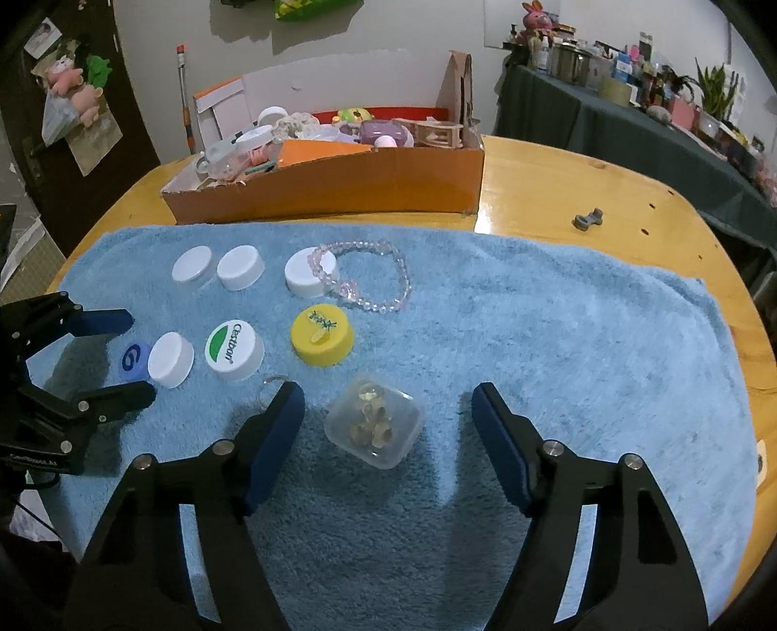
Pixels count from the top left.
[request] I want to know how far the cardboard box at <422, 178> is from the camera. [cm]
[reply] 18.9 cm
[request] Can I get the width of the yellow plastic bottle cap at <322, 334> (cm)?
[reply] 2.8 cm
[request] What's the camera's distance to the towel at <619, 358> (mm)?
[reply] 126 mm
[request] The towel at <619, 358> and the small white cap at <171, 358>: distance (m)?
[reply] 0.244 m
